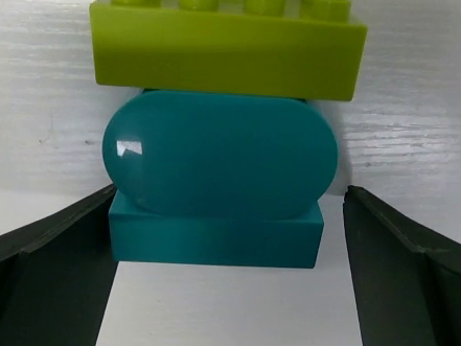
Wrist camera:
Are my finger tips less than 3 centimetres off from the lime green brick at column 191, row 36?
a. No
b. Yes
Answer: a. No
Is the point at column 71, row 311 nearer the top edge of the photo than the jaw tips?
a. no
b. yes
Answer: a. no
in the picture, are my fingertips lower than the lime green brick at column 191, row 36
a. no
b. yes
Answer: b. yes
